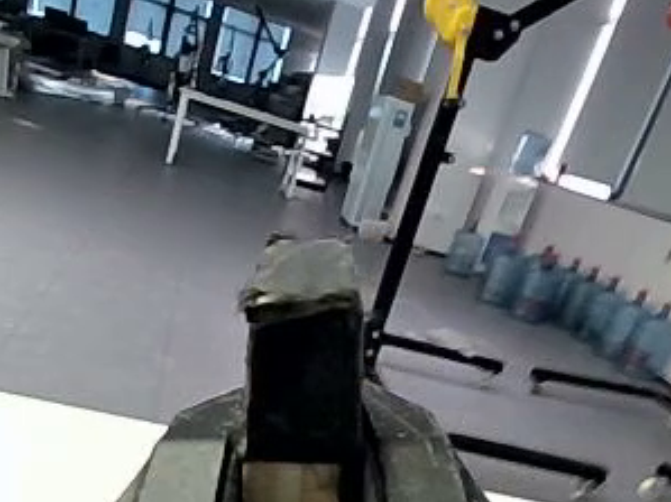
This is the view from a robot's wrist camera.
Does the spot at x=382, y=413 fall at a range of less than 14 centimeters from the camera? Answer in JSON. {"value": true}
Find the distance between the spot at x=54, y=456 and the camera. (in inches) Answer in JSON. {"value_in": 15.1}
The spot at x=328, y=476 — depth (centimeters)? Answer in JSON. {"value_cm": 7.3}
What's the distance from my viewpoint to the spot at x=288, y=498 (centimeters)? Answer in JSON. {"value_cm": 7.3}
